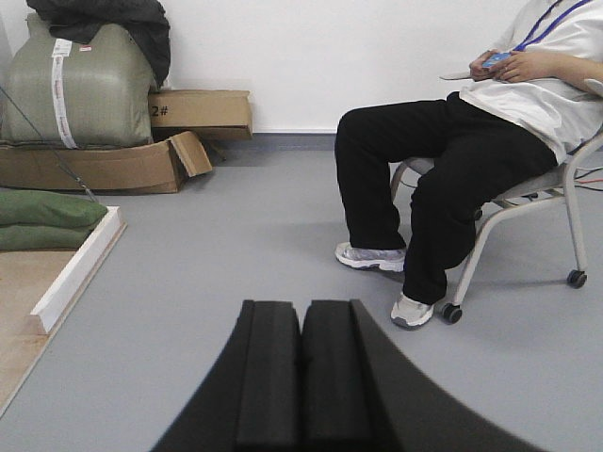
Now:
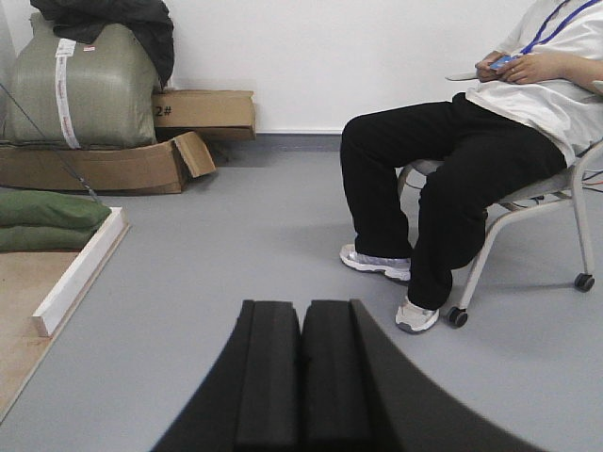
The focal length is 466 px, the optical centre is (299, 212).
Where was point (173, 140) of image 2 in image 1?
[170, 140]
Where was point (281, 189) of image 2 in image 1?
[277, 188]
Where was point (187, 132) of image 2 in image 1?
[184, 131]
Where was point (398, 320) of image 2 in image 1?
[393, 315]
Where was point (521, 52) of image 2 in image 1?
[514, 50]
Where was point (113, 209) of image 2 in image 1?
[110, 208]
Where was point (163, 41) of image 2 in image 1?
[159, 42]
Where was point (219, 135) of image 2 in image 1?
[215, 134]
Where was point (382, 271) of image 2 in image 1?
[377, 265]
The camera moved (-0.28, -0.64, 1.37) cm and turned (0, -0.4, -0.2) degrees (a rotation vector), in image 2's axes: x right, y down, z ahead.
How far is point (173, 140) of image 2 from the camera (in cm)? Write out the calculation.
Same point in image 1: (170, 140)
Lens distortion: small
With the camera's turn undone = (170, 140) rotated by (0, 0.4, 0.2) degrees = (174, 140)
Disparity in x = 174 - 173 = 1 px, too small to triangulate
Depth ≈ 210.7 cm
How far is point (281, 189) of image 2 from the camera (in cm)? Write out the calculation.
Same point in image 1: (277, 188)
Lens distortion: small
With the camera's turn undone = (277, 188) rotated by (0, 0.4, 0.2) degrees = (280, 188)
Disparity in x = 280 - 281 = -1 px, too small to triangulate
Depth ≈ 222.7 cm
